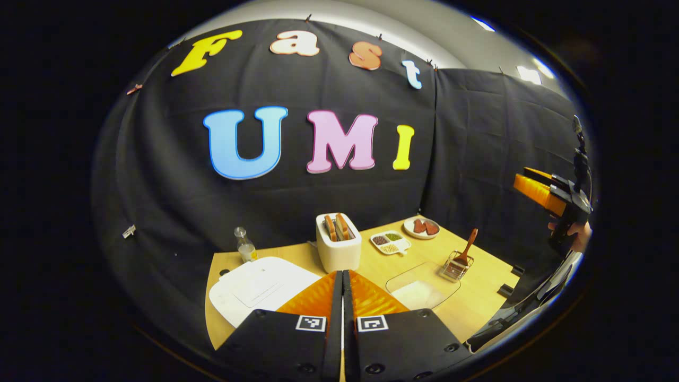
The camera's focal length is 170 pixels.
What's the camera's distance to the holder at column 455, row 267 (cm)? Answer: 46.0 centimeters
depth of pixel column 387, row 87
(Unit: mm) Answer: 717 millimeters
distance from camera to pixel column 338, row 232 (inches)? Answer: 20.9 inches
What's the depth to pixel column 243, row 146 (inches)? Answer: 21.2 inches
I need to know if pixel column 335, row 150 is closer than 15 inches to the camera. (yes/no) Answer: no
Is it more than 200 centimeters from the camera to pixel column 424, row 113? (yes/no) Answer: no
